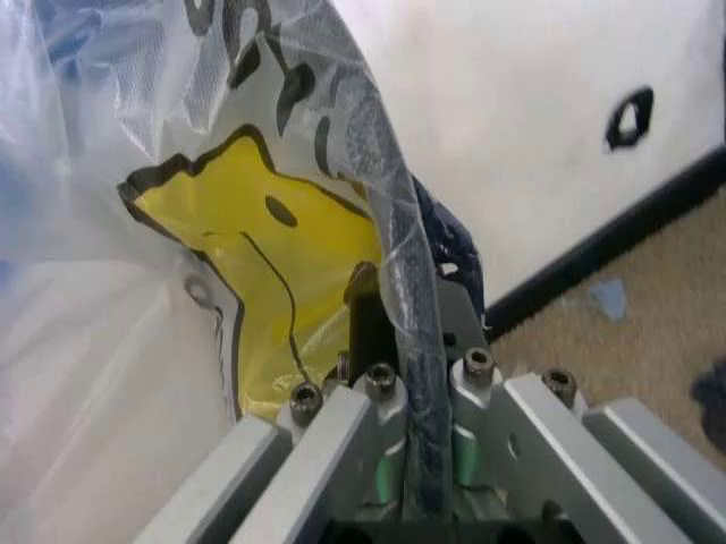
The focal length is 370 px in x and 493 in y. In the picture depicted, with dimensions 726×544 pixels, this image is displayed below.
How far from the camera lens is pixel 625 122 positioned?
427mm

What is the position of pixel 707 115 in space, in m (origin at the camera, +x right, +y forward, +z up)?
(0.416, 0.434, 0.141)

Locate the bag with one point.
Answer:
(170, 204)

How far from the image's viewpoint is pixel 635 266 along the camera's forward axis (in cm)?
48.2

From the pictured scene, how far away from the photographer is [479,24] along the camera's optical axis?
0.364 meters

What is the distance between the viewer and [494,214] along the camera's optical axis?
0.462 metres

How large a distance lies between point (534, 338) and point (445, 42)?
1.075ft

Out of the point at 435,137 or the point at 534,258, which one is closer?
the point at 435,137

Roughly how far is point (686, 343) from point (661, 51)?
0.801 ft

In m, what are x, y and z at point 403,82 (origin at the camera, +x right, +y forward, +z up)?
(0.045, 0.381, 0.149)

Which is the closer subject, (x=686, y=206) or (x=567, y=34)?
(x=567, y=34)

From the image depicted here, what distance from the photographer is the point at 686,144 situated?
447 mm

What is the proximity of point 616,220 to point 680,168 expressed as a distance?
0.277ft

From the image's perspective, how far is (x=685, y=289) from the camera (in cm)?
43.5

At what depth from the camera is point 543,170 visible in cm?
44.3

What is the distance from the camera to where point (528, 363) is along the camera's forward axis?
50.3cm

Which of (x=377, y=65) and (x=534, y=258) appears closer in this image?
(x=377, y=65)

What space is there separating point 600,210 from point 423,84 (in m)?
0.279
